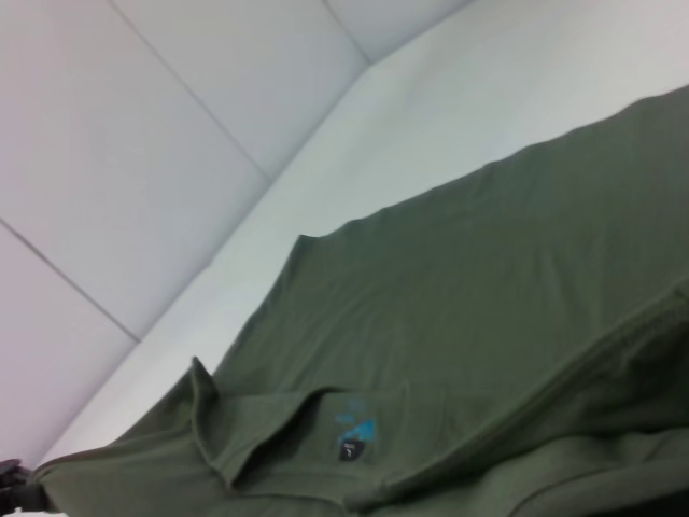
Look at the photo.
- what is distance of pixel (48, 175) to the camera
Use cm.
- Roughly 95.7 centimeters.
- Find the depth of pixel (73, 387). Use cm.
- Roughly 94.3 centimeters.
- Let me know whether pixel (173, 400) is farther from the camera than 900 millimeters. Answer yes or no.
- No.
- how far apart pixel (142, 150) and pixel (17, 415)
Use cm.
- Roughly 43.5 centimeters.
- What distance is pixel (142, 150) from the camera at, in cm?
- Roughly 105.4 centimeters.
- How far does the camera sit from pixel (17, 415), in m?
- Roughly 0.892 meters.
